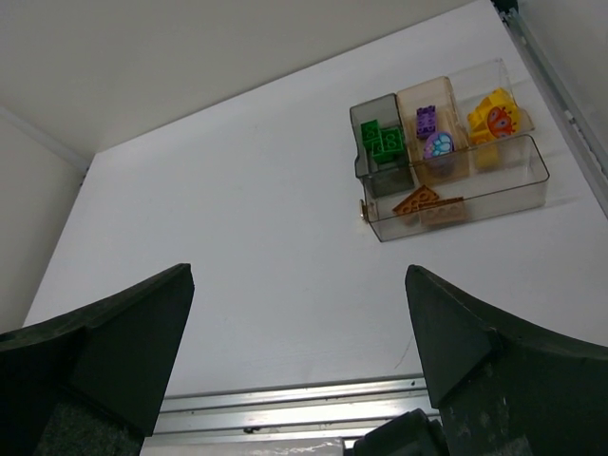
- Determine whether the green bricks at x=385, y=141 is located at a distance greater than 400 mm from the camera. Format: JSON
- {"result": true}
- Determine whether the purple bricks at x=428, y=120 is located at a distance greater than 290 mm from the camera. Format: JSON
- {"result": true}
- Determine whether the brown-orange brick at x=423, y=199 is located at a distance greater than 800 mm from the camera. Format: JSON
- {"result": false}
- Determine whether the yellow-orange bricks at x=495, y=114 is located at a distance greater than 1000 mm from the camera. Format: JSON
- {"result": false}
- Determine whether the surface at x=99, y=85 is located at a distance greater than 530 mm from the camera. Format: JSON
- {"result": true}
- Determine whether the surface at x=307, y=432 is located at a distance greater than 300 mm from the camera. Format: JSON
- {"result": true}
